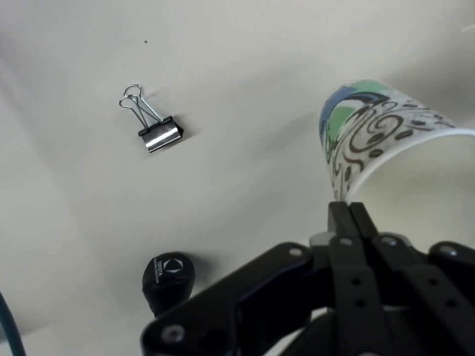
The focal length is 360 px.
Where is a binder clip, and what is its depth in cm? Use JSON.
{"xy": [159, 134], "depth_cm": 31.3}
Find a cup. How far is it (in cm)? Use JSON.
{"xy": [383, 129], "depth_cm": 17.8}
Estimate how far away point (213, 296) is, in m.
0.099
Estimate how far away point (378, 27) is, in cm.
29.2
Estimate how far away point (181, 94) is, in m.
0.307
